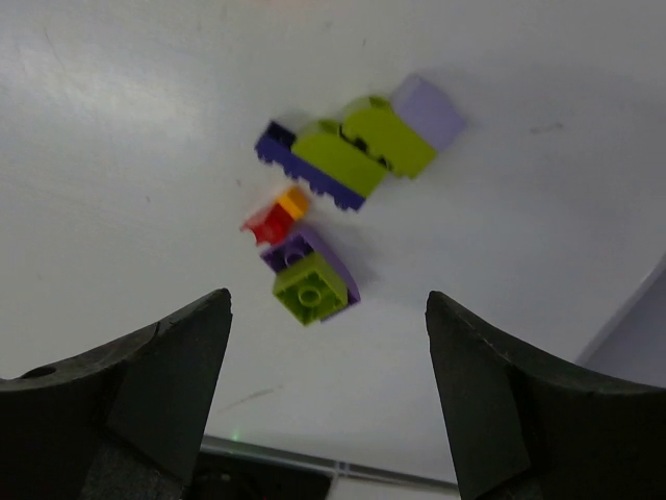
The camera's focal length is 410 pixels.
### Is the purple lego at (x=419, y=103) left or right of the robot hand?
right

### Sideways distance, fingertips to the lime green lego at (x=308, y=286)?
left: 0.013 m

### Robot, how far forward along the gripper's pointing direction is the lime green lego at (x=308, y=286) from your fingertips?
0.049 m

